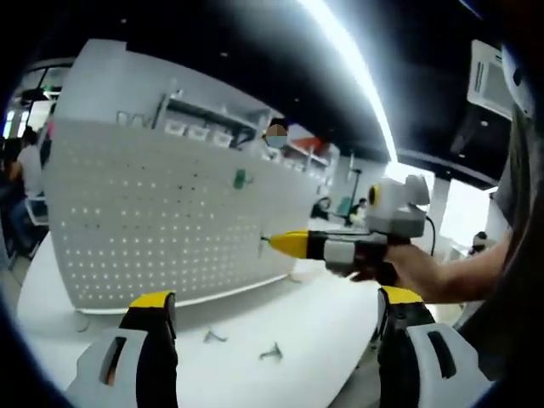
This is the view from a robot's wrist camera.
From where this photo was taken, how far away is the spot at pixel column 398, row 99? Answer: about 209 centimeters
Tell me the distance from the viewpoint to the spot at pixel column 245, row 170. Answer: about 39 centimeters
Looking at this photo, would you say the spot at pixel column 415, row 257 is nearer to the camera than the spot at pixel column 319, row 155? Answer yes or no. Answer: yes
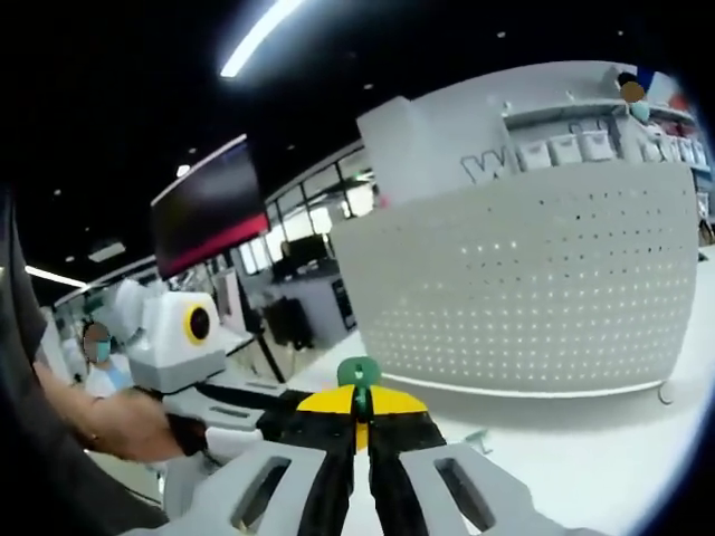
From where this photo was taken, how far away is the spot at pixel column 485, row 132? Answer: about 202 centimeters
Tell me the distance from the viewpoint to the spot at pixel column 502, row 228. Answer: about 28 centimeters
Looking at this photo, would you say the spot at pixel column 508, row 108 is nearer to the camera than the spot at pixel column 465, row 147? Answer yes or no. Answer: yes
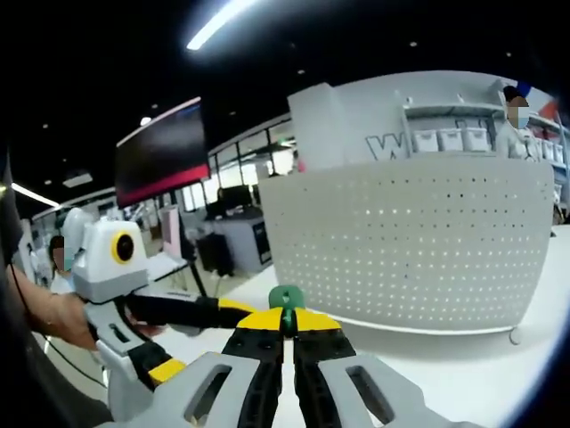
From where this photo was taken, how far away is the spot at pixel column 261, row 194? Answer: about 48 centimeters
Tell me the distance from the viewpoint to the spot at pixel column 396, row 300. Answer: about 32 centimeters
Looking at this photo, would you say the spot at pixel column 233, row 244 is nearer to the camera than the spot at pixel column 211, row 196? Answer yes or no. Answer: yes
